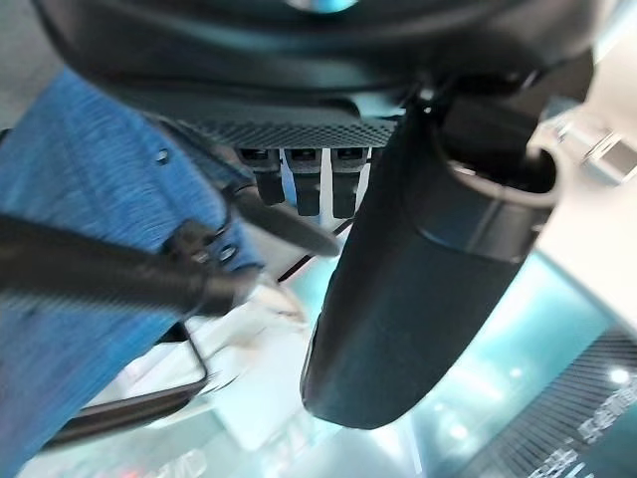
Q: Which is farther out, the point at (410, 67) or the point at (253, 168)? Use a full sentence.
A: Between the point at (253, 168) and the point at (410, 67), the one that lies farther from the camera is the point at (253, 168).
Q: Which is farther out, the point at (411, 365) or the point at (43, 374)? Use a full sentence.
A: Between the point at (43, 374) and the point at (411, 365), the one that lies farther from the camera is the point at (43, 374).
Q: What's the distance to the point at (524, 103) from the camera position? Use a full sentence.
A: Relative to the camera, the point at (524, 103) sits at a depth of 4.4 centimeters.
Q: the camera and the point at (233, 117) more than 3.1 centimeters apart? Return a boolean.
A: true
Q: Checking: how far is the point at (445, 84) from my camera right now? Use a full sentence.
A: The distance between the lens and the point at (445, 84) is 4.8 centimeters.
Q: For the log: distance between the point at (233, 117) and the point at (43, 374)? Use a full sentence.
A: As the crow flies, the point at (233, 117) to the point at (43, 374) is 29.4 centimeters.
